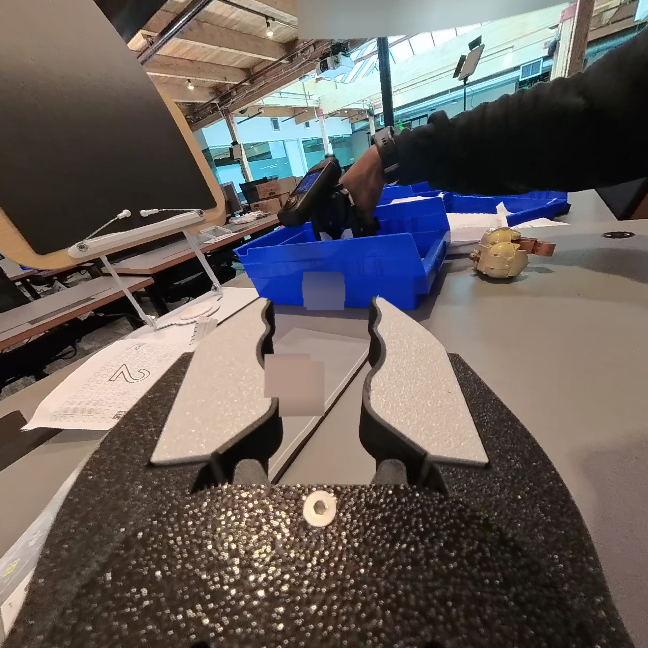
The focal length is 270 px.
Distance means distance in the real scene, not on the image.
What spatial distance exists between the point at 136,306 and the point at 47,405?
208 mm

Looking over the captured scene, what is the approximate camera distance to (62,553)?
0.153 ft

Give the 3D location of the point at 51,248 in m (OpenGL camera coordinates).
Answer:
(-0.378, 0.105, -0.377)

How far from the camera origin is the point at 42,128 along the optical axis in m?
0.379

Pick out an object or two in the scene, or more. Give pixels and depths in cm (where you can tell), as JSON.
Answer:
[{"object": "grey table", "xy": [525, 350], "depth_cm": 24.8}, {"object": "printed sheet", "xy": [105, 382], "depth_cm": 32.6}, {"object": "blue bin", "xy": [343, 270]}, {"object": "tan toy ball", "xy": [500, 252], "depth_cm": 35.3}]

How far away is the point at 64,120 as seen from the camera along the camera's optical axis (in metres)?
0.396

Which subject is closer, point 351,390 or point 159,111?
point 351,390

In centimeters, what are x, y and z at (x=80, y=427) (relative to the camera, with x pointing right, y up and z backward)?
(-24.3, -10.3, -27.1)

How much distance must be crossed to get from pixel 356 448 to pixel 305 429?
44 millimetres

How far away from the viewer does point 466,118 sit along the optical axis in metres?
0.343

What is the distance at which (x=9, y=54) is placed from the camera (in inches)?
14.60

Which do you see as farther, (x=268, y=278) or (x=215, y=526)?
(x=268, y=278)

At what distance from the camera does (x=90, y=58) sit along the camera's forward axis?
0.432 metres

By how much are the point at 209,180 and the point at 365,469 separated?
57.5cm

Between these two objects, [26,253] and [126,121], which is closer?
[26,253]

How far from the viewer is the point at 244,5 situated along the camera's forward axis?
3.976 m

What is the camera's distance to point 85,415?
0.928 ft
